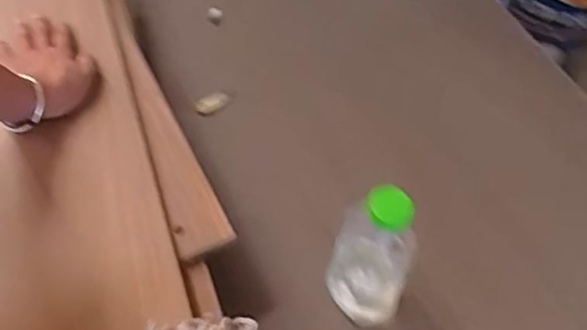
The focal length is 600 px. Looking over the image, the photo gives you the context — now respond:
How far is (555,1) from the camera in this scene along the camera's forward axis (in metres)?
1.397

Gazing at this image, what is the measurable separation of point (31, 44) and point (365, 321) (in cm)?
51.4

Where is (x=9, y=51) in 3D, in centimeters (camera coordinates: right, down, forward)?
(-34.1, -13.7, 71.1)

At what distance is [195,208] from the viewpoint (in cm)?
64.1

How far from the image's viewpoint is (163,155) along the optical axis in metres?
0.669

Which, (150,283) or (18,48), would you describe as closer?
(150,283)

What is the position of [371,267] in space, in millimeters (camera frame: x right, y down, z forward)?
(84, 111, 656)

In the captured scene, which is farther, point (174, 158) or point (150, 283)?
point (174, 158)

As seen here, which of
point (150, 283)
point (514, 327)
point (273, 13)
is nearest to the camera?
point (150, 283)

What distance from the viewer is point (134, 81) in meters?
0.716

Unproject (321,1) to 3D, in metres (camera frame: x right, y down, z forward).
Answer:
(0.053, -0.312, 1.152)

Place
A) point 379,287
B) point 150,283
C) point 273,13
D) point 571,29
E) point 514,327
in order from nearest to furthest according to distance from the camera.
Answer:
point 150,283 → point 379,287 → point 514,327 → point 273,13 → point 571,29

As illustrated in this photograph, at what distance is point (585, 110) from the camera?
2.751 feet

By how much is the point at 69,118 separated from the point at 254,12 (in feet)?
1.894

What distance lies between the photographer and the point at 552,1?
1.399 meters

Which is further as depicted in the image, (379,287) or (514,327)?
(514,327)

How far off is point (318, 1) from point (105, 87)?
1.840 ft

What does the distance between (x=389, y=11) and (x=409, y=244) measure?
22.60 inches

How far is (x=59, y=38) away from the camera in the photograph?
28.19 inches

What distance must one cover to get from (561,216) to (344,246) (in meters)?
0.300

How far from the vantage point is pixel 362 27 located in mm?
1136

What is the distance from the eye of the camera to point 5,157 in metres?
0.665

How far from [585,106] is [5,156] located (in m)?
0.747
